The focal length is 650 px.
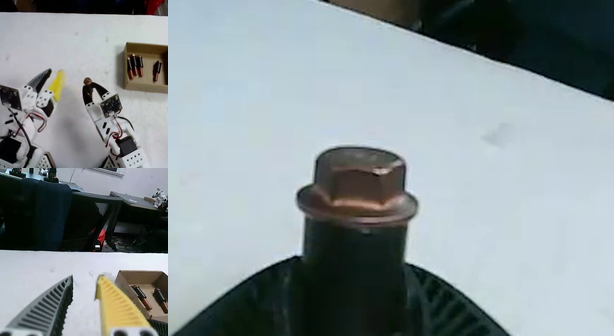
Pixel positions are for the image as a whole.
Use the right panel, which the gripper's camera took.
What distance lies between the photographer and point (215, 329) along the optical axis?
111 millimetres

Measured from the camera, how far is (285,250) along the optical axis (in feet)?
0.97

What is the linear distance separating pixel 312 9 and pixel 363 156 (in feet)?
1.29

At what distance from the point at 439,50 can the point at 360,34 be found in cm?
6.0

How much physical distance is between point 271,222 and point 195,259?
0.136ft

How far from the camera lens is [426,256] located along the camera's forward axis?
0.984ft

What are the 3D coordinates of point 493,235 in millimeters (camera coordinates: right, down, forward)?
(50, 33, 320)

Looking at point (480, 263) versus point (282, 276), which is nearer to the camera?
point (282, 276)

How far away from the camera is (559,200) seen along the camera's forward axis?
0.35 meters

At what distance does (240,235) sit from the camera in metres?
0.30

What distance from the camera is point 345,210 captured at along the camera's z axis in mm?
121

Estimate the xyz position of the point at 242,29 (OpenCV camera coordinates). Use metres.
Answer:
(-0.108, -0.101, 0.466)

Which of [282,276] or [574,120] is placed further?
[574,120]

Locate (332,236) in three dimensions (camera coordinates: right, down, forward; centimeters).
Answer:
(-1.1, 1.3, 12.1)

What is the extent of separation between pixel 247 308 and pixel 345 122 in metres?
0.27

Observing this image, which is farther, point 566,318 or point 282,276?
point 566,318

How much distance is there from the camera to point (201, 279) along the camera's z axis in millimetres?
275

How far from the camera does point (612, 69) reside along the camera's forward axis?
384 millimetres

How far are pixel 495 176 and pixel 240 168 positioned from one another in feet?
0.46

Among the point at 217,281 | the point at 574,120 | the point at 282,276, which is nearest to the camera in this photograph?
the point at 282,276

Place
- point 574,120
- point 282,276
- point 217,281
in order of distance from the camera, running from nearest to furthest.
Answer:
1. point 282,276
2. point 217,281
3. point 574,120

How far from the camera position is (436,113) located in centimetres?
40.1
